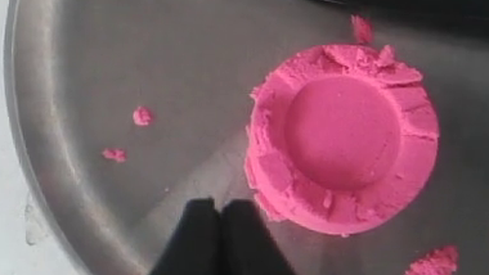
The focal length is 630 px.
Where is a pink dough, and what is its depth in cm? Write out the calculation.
Location: (341, 152)
Opposite edges: (339, 234), (346, 45)
Size in the image = sqrt((346 - 339)^2 + (234 - 45)^2) = 189 px
Actual size: about 6.3 cm
Depth = focal length * actual size / size in the image = 630 * 6.3 / 189 = 21.0 cm
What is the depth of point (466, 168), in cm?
23.2
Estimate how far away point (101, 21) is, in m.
0.256
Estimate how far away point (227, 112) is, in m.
0.245
